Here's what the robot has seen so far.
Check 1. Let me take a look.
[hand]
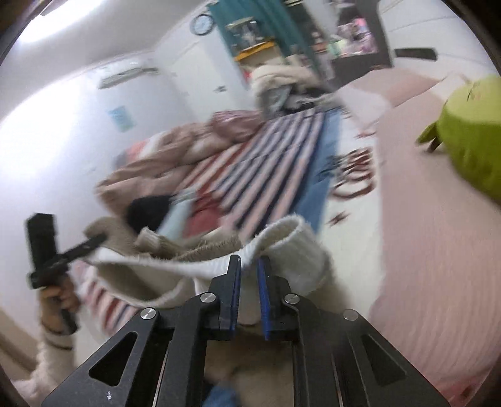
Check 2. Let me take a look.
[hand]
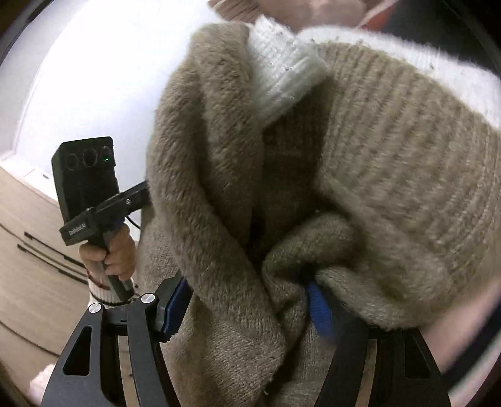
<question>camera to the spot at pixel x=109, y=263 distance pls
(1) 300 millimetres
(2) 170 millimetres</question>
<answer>2</answer>
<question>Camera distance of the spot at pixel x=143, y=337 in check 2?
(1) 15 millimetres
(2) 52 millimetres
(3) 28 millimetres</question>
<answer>2</answer>
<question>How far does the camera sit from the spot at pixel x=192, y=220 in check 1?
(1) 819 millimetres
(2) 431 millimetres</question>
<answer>2</answer>
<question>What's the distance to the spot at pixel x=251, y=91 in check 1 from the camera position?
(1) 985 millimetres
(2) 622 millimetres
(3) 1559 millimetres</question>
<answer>3</answer>
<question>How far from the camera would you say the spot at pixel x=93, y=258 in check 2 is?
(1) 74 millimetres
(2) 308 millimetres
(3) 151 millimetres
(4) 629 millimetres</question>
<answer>3</answer>
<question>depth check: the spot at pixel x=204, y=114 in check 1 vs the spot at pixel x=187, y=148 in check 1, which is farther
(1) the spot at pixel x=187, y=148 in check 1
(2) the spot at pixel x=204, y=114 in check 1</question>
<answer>2</answer>
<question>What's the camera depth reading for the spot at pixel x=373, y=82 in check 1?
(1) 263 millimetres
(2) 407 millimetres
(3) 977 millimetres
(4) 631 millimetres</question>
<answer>4</answer>
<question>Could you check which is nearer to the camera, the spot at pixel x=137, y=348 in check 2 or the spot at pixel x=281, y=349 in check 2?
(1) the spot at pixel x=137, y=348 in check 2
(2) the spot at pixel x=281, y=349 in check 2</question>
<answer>1</answer>
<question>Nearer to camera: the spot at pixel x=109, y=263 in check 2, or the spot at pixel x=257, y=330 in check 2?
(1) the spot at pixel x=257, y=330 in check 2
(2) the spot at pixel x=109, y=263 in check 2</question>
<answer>1</answer>
